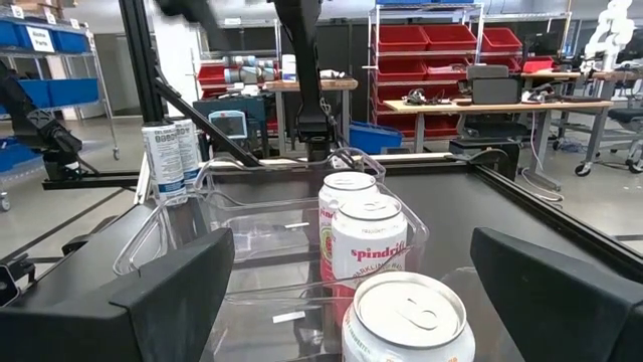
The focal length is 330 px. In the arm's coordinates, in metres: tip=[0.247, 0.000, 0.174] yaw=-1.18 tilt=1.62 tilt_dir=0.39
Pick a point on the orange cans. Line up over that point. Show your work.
Orange cans: at (408, 312)
Where the gripper would land: below the picture
Offset right in the picture ≈ 0.030 m
Offset up in the picture ≈ 0.037 m
Picture right, in the arm's axes = (cos(yaw), sin(yaw)) = (cos(-1.18), sin(-1.18)) = (0.381, -0.925)
Picture up, in the arm's axes = (-sin(yaw), cos(yaw)) = (0.925, 0.381)
Move = offset right × picture right + offset up × picture up = 0.030 × (0.381, -0.925) + 0.037 × (0.925, 0.381) = (0.046, -0.014) m
Target = tip + move = (0.247, 0.000) + (0.046, -0.014) = (0.293, -0.014) m
Length of the move = √(0.046² + (-0.014)²) = 0.048 m
Lined up already (within 0.02 m)? 0.048 ≥ 0.02, so no
